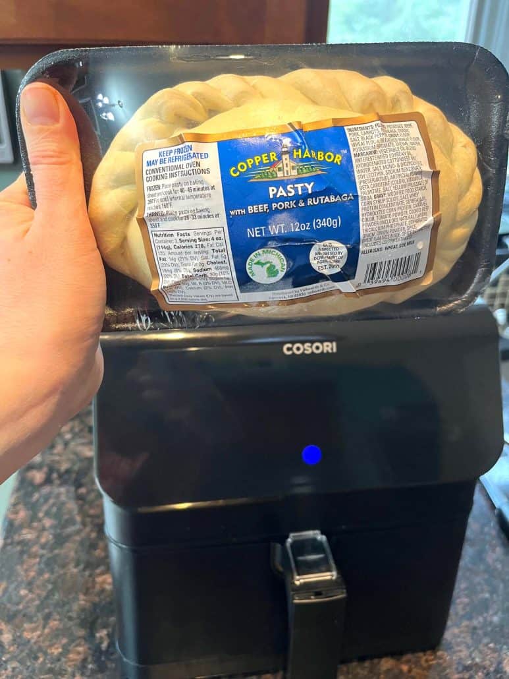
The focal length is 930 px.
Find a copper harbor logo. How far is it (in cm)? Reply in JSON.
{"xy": [286, 163], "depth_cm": 39.2}
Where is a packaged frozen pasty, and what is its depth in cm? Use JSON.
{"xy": [284, 190], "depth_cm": 39.3}
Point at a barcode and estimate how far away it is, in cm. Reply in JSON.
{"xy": [392, 269], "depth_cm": 41.9}
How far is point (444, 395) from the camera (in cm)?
47.7
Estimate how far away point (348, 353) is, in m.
0.468
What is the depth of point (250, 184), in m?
0.389
